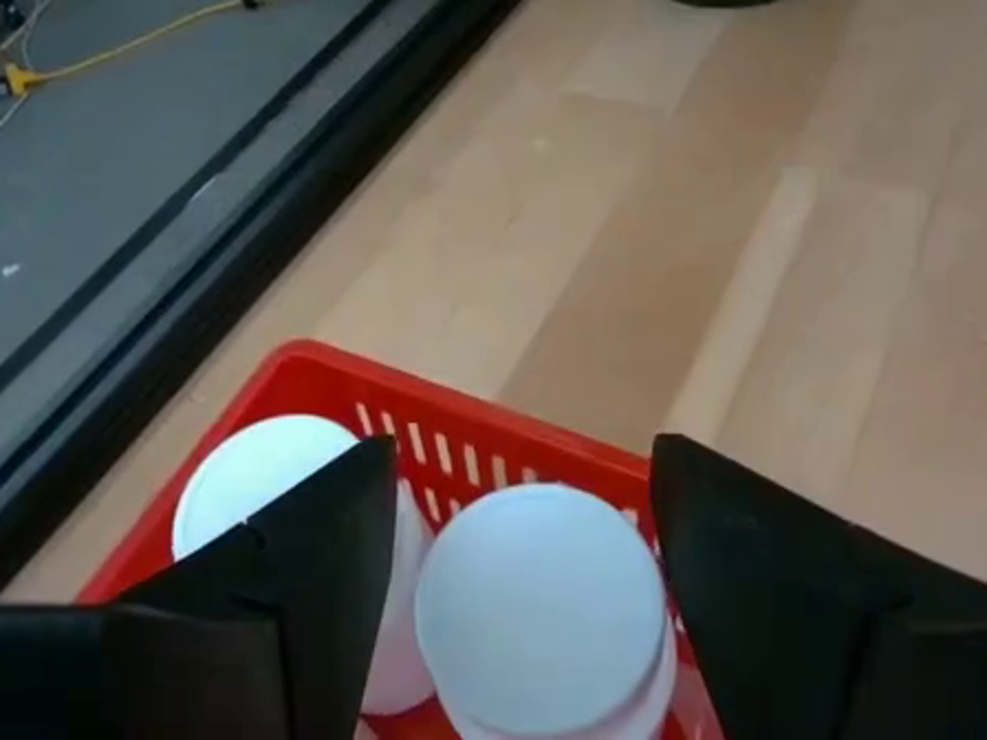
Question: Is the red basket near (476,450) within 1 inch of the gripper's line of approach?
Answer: yep

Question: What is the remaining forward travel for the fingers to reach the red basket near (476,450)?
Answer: 29 millimetres from the fingertips.

